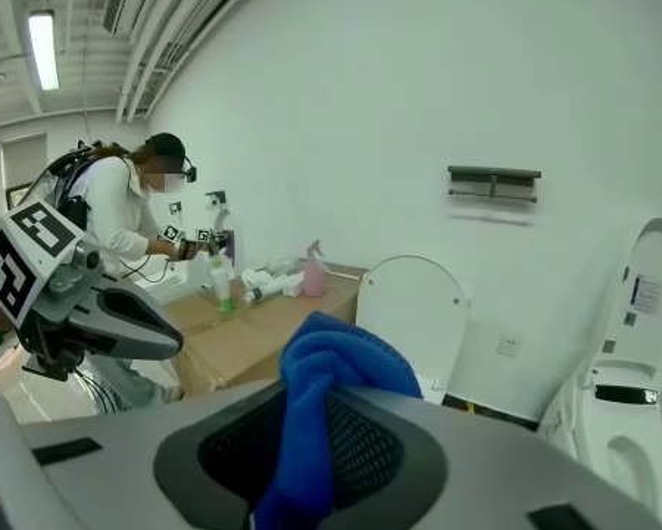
Looking through the camera, pixel (337, 208) is about 106.5cm away.
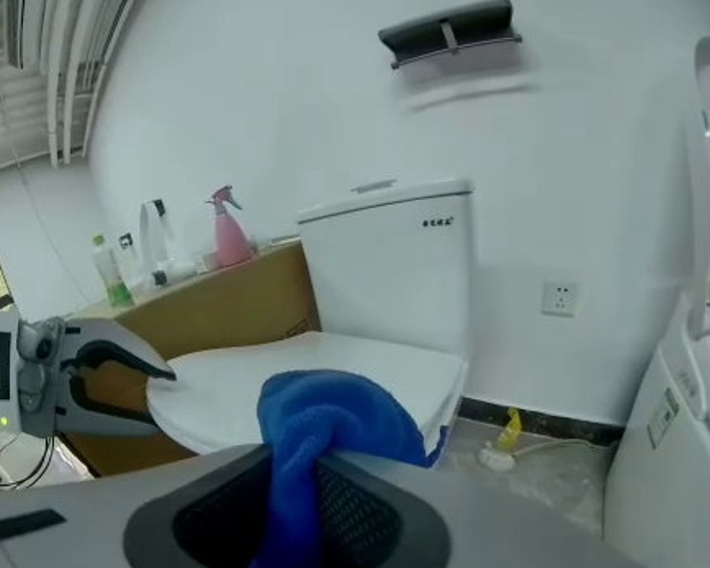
Looking through the camera, pixel (280, 414) is about 9.5cm away.
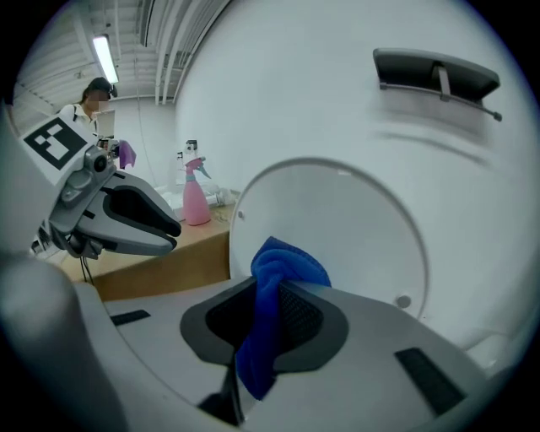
Looking through the camera, pixel (245, 175) is about 66.2cm away.
